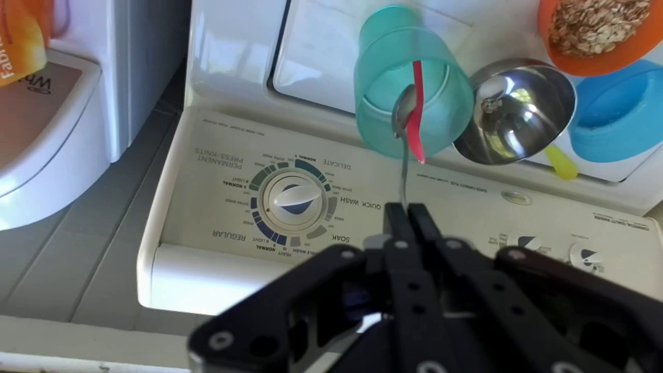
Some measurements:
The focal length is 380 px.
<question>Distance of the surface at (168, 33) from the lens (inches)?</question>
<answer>22.3 inches, roughly.</answer>
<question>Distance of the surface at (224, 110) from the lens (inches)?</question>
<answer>16.9 inches, roughly.</answer>
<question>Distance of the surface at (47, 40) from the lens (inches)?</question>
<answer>13.8 inches, roughly.</answer>
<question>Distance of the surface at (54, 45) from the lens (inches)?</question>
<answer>14.7 inches, roughly.</answer>
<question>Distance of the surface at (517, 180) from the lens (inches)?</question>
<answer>20.4 inches, roughly.</answer>
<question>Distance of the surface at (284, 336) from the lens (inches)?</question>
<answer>3.4 inches, roughly.</answer>
